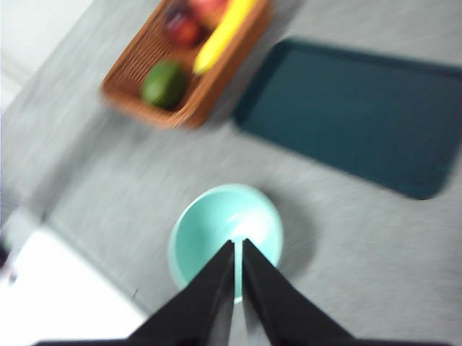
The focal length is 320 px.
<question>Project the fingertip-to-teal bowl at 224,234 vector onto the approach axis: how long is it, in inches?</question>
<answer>9.0</answer>
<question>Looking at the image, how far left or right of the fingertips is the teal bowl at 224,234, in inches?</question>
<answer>left by 0.6</answer>
